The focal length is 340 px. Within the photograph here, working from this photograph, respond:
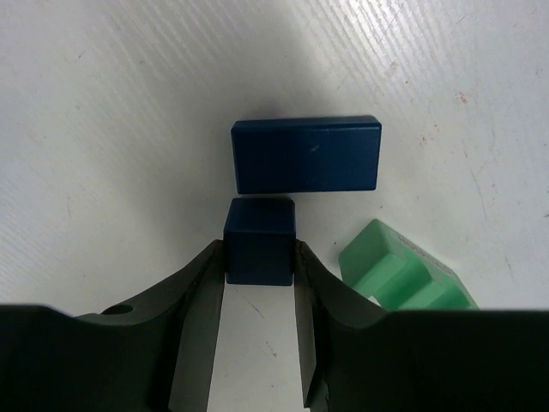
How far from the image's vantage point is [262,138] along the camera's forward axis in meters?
0.135

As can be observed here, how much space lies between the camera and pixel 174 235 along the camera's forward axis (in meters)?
0.175

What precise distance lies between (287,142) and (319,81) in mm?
28

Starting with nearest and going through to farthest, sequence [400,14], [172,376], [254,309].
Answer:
[172,376] → [400,14] → [254,309]

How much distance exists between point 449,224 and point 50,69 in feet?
0.634

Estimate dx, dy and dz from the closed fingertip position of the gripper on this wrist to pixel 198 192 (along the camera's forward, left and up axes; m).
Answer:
(0.013, 0.030, 0.025)

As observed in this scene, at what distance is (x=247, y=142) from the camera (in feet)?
0.445

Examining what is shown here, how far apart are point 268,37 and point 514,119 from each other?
0.108 m

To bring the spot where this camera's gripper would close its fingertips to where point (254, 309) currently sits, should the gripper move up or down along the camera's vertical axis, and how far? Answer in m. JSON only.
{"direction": "down", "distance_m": 0.042}

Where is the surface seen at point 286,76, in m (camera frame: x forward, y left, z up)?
(0.136, -0.005, 0.054)

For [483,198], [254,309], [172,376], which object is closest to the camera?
[172,376]

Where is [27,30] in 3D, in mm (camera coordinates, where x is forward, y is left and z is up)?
(130, 97, 71)

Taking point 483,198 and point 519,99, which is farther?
point 483,198

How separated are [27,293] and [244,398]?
0.160m

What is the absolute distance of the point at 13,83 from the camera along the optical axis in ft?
0.461

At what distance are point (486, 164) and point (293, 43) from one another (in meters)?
0.101

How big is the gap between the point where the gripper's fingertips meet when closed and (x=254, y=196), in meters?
0.027

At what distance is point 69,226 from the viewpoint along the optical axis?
17.5 centimetres

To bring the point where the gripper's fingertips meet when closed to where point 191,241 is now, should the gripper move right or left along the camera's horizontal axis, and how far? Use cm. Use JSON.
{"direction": "left", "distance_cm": 3.7}

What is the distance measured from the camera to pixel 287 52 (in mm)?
131

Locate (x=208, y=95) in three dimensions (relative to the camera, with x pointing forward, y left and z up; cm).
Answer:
(14.0, 2.8, 4.8)

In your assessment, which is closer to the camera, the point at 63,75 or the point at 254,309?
the point at 63,75

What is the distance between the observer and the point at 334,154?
13.7 centimetres

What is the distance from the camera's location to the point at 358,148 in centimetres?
13.5

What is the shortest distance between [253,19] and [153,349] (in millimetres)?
118

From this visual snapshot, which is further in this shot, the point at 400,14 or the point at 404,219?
the point at 404,219

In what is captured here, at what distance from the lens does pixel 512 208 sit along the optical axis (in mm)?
160
